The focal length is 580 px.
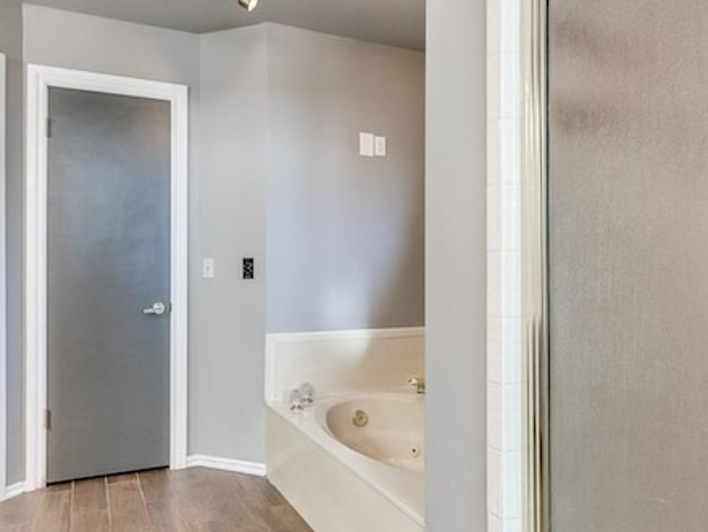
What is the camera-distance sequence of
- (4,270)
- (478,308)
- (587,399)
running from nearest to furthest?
(587,399), (478,308), (4,270)

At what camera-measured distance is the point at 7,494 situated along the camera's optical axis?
269 cm

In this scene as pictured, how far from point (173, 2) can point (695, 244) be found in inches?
101

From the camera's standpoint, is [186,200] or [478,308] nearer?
[478,308]

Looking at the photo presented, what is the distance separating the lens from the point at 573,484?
3.72ft

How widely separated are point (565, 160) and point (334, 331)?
6.95ft

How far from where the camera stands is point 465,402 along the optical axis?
4.51 feet

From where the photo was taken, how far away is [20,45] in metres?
2.74

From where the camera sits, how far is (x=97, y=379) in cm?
290

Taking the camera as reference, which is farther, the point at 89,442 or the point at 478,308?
the point at 89,442

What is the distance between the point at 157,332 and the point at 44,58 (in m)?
1.45

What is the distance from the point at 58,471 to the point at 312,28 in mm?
2565

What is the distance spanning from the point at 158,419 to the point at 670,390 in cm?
266

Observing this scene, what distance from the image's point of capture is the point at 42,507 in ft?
8.53

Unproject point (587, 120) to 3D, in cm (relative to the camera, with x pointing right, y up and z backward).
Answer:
(44, 28, -109)

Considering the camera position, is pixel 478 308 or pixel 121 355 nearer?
pixel 478 308

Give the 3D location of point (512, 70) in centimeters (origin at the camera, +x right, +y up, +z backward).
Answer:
(34, 42, -123)

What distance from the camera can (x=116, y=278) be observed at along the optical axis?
2.92m

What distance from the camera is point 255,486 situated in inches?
112

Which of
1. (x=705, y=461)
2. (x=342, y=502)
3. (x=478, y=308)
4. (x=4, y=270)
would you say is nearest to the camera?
(x=705, y=461)

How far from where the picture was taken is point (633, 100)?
0.99 meters

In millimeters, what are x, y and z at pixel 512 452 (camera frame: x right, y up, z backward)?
(339, -399, -1237)

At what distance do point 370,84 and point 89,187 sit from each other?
5.12ft
